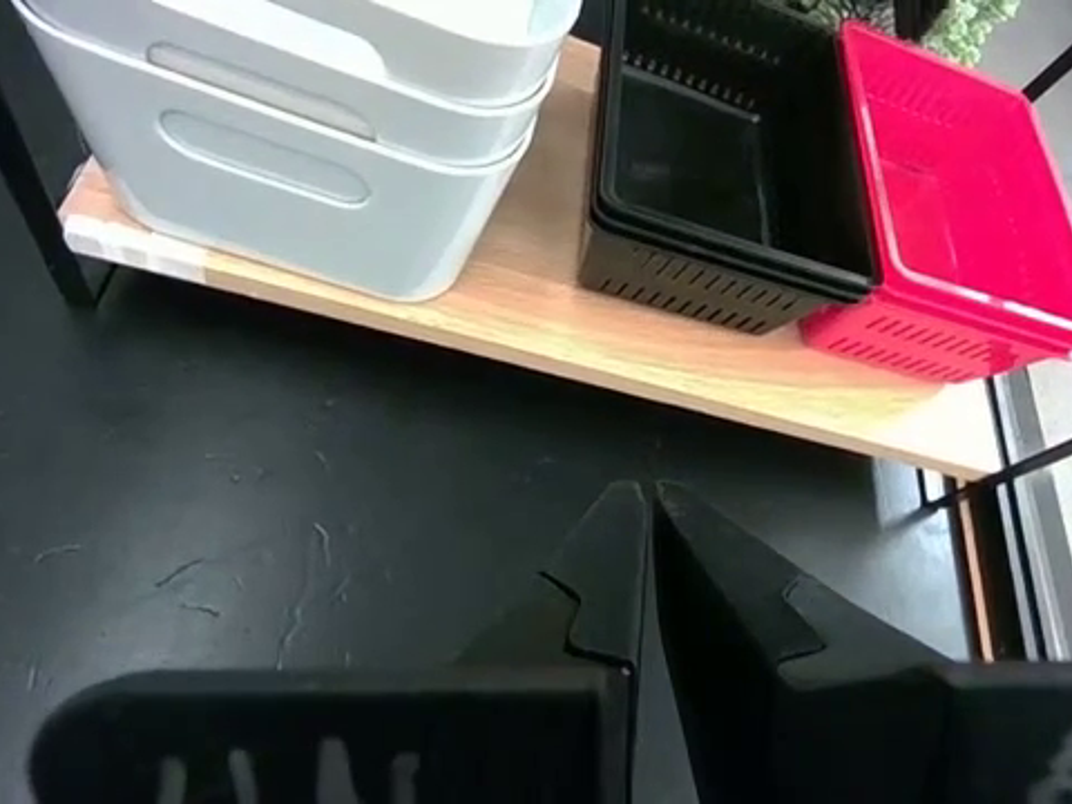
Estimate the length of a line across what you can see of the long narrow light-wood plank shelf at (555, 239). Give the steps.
Actual size: about 11.4 cm
Edges: (523, 366), (593, 91)
Size in pixels = sqrt((593 - 523)^2 + (366 - 91)^2) = 284 px
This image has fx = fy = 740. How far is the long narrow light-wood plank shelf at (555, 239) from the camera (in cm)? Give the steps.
Depth = focal length * actual size / size in pixels = 740 * 11.4 / 284 = 29.7 cm
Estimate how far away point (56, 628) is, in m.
0.232
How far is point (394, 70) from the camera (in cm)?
18.2
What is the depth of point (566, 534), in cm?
30.8
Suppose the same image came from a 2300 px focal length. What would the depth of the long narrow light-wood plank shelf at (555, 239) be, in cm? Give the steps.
Depth = focal length * actual size / size in pixels = 2300 * 11.4 / 284 = 92.3 cm
